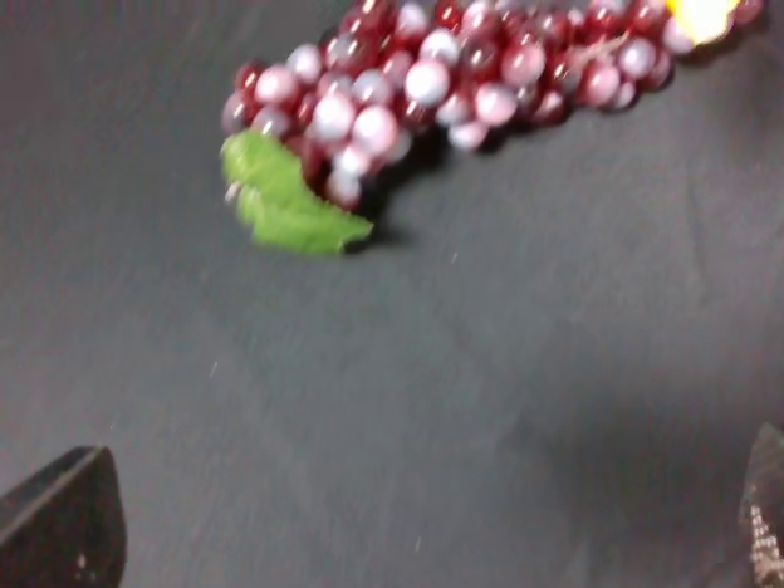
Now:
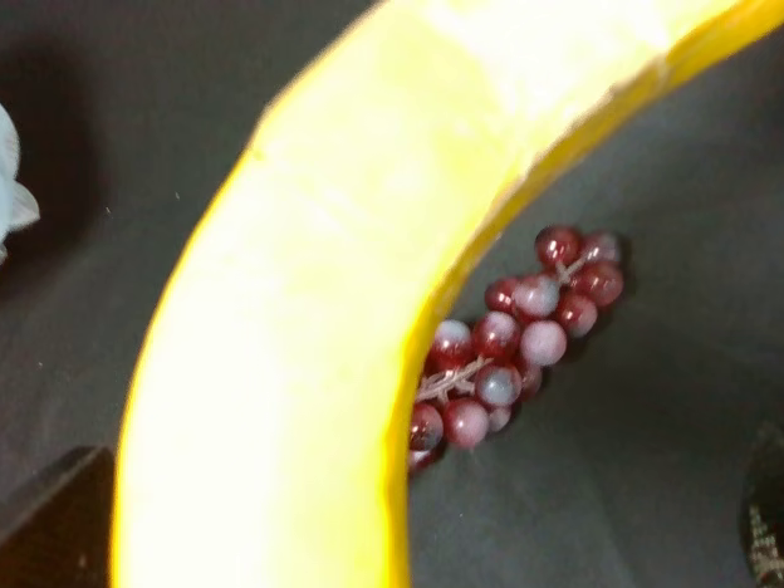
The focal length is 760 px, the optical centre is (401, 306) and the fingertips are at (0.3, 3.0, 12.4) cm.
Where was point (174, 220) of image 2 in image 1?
out of view
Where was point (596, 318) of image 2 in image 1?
[727, 30]
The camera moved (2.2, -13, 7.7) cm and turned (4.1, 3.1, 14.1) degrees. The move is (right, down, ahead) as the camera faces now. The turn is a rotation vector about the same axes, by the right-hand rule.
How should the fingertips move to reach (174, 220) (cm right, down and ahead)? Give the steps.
Same point in image 1: out of view, so can't triangulate
Depth by eye ≈ 32.1 cm
Right of the camera = (x - centre x) × depth / focal length = (174 - 401) × 32.1 / 760 = -9.6 cm
Down from the camera = (y - centre y) × depth / focal length = (220 - 306) × 32.1 / 760 = -3.6 cm
Offset = (right, down, depth) - fingertips = (-9.6, -3.6, 32.1) - (0.3, 3.0, 12.4) = (-9.9, -6.6, 19.7) cm
Would the fingertips close on that exact spot? no
